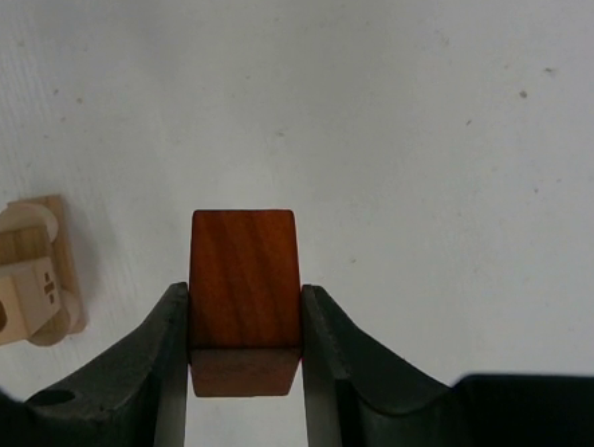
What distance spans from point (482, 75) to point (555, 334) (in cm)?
20.2

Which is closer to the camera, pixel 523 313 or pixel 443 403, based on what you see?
pixel 443 403

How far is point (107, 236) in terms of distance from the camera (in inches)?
13.30

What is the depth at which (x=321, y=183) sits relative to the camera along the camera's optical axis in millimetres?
366

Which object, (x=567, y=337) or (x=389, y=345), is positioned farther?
(x=567, y=337)

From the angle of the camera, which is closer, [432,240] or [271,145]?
[271,145]

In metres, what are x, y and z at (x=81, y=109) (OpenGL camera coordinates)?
(-0.139, 0.074, -0.329)

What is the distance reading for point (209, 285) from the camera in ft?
0.430

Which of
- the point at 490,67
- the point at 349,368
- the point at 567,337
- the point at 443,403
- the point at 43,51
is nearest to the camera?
the point at 443,403

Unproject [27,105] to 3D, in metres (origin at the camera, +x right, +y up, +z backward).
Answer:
(-0.172, 0.075, -0.322)

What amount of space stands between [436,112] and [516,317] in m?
0.164

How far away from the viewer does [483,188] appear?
39.3cm

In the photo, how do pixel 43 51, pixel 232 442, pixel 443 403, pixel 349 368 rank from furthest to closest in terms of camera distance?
pixel 232 442
pixel 43 51
pixel 349 368
pixel 443 403

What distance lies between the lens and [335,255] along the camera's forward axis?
14.61 inches

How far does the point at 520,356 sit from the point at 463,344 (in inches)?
1.91

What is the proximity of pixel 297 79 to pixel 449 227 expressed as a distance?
0.152 meters

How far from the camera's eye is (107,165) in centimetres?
33.5

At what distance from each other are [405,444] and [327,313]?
0.231 ft

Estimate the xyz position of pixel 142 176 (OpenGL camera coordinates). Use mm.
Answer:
(-102, 31, -340)

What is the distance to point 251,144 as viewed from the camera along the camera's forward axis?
35.4 cm

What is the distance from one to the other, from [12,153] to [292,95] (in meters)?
0.187

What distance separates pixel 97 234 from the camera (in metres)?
0.336

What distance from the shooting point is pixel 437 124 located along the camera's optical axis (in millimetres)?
382
